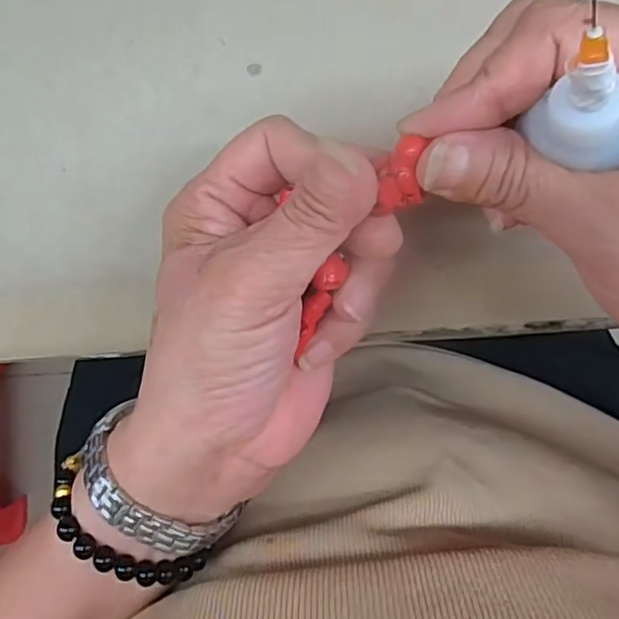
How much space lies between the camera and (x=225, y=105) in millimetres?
244

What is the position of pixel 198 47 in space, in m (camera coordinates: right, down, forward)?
(-0.047, -0.112, 0.238)

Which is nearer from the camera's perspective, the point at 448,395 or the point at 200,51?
the point at 200,51

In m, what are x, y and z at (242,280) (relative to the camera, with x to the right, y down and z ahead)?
(-0.020, -0.009, 0.173)

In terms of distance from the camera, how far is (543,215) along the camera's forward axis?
0.166 m

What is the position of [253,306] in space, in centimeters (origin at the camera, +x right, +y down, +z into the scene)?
(-1.7, -0.1, 17.4)

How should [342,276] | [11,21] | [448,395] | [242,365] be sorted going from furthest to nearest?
[448,395] > [11,21] > [342,276] > [242,365]

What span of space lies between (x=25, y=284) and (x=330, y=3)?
182mm

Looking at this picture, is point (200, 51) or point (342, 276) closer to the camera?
point (342, 276)

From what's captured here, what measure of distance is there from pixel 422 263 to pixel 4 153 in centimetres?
18.8

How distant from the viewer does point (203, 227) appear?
0.631 feet

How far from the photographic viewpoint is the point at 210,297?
6.97 inches

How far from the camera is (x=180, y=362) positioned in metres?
0.182

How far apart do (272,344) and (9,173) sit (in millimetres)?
152

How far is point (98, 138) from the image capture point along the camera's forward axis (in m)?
0.244

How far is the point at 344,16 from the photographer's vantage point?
0.795 feet

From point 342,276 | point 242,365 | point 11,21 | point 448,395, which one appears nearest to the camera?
point 242,365

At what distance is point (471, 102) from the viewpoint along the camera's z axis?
6.36 inches

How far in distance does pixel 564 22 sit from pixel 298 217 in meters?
0.081

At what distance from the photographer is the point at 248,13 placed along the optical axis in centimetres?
23.8

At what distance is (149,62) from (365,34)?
0.304 feet

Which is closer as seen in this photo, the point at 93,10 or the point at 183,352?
the point at 183,352

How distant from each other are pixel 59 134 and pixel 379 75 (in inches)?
5.56
